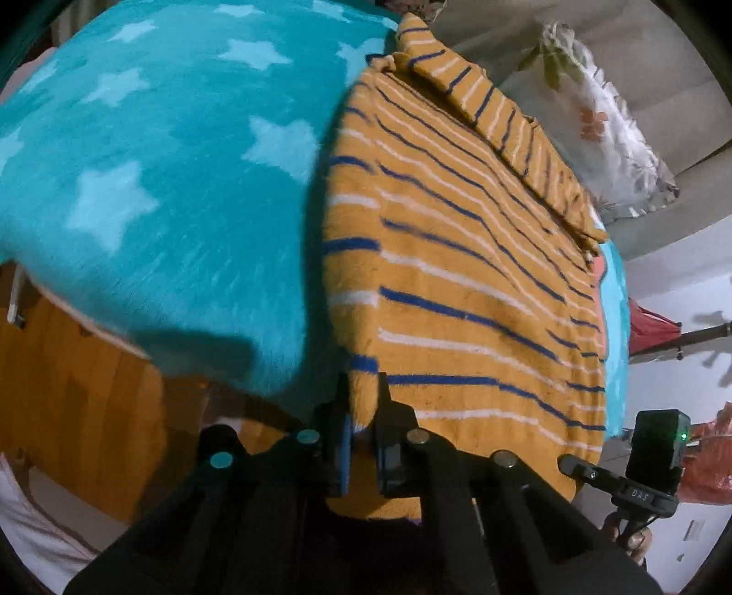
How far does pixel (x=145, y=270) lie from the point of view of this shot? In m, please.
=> The depth is 0.100 m.
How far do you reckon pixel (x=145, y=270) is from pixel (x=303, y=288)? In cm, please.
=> Around 7.8 cm.
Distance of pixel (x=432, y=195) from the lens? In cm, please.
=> 17.6 cm.
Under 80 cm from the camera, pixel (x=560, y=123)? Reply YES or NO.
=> YES
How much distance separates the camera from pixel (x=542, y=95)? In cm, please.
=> 31.0 cm from the camera.
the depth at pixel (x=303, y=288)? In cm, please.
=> Roughly 13.1 cm.
